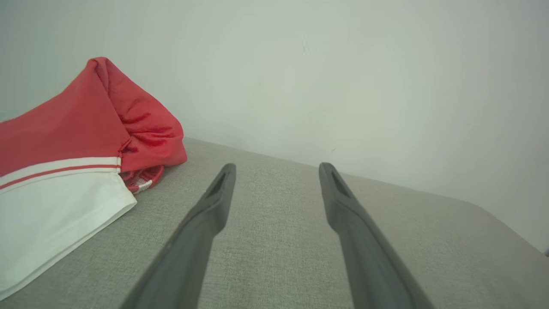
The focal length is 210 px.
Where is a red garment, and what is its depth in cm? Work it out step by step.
Pixel: (104, 123)
Edges: (93, 58), (93, 170)
Apparent span = 170 - 58 = 112 px
True span ~ 13.1 cm
Distance from the camera = focal length * true span / apparent span = 210 * 13.1 / 112 = 24.6 cm
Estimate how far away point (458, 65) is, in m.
0.568
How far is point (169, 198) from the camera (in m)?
0.279
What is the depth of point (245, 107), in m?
0.600
